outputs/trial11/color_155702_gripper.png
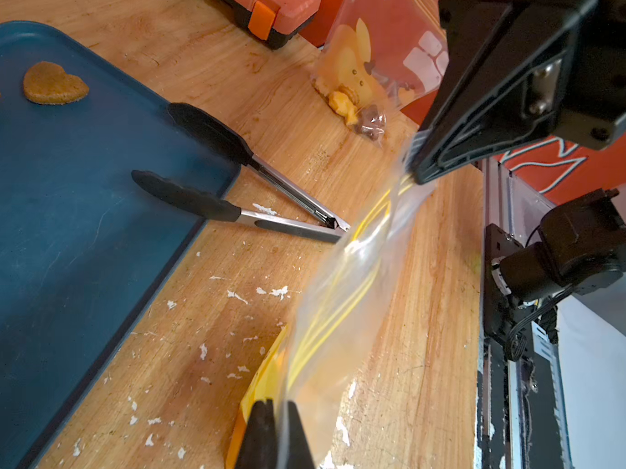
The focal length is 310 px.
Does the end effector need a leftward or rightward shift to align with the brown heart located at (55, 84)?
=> left
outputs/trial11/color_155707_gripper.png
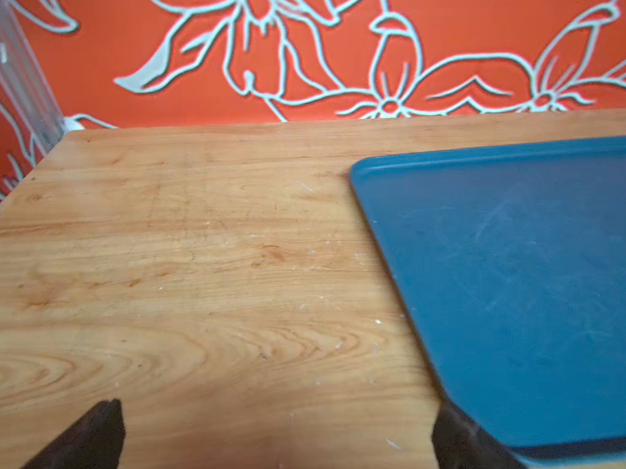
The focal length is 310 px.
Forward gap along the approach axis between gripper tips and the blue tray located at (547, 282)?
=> about 12.5cm
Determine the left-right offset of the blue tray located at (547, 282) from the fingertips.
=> 19.5cm right
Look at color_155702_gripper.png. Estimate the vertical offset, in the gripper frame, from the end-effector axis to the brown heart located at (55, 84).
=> 8.3cm up
